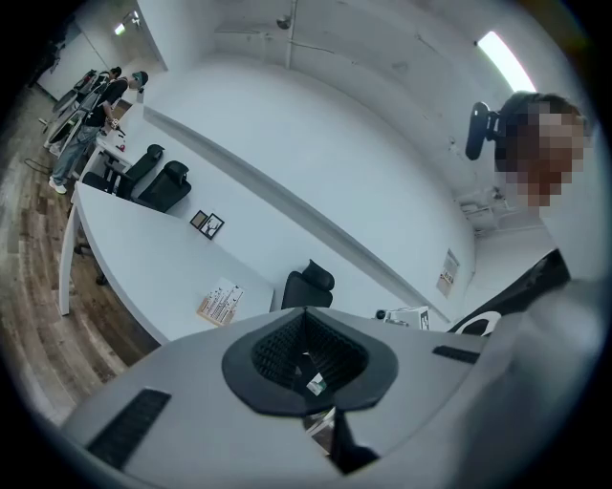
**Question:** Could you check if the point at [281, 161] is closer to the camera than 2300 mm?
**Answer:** yep

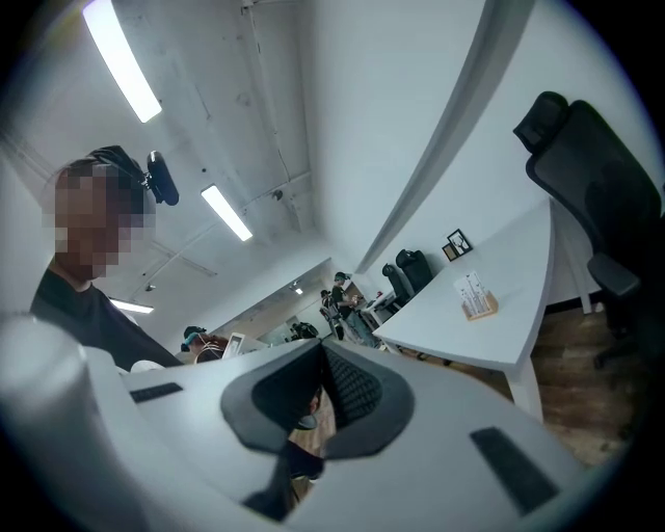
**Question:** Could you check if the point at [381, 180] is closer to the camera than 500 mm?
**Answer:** nope

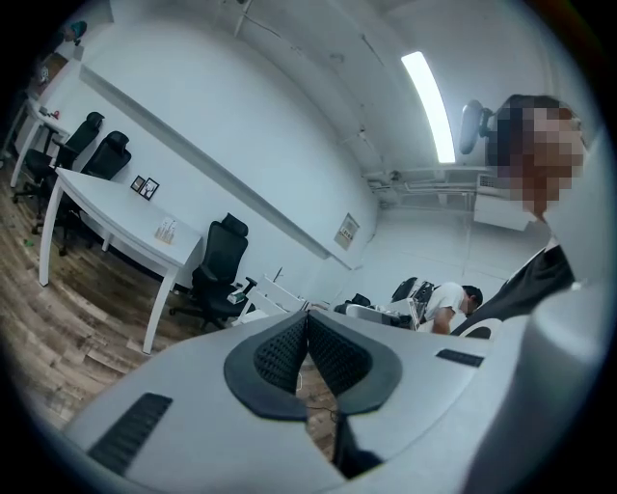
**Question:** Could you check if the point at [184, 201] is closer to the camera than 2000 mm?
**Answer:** yep

